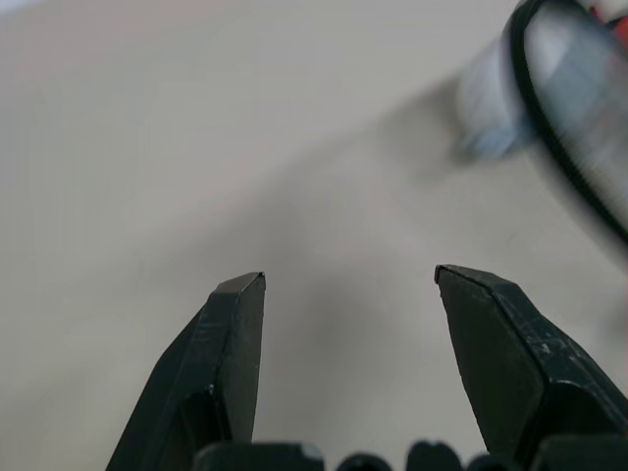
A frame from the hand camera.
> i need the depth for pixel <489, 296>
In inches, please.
3.0 inches.
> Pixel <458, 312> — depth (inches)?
3.6 inches.
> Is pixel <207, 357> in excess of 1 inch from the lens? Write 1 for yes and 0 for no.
1
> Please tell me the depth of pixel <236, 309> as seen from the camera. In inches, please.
3.0 inches.
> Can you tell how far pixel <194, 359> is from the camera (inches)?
2.5 inches.
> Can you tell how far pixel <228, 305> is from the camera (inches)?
3.0 inches.
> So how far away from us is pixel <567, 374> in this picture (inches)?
2.4 inches.
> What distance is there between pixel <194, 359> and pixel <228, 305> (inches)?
0.5 inches.
